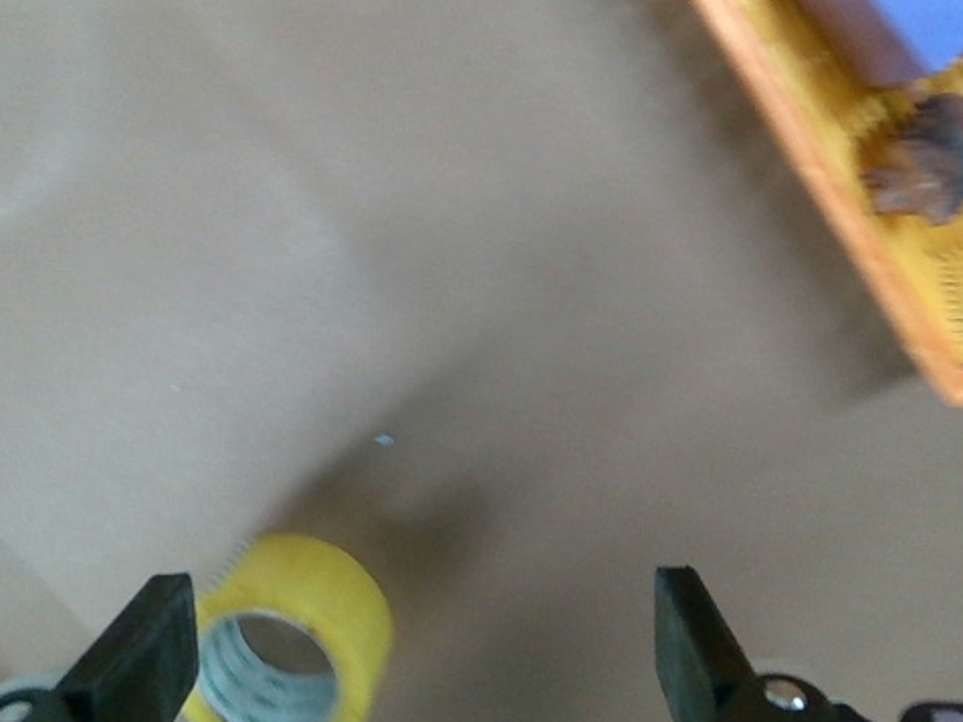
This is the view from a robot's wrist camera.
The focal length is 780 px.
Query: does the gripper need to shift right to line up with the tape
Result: No.
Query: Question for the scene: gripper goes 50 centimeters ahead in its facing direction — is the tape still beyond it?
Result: No.
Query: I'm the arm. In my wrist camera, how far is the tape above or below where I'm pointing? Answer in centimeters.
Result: 19.9 centimeters down.
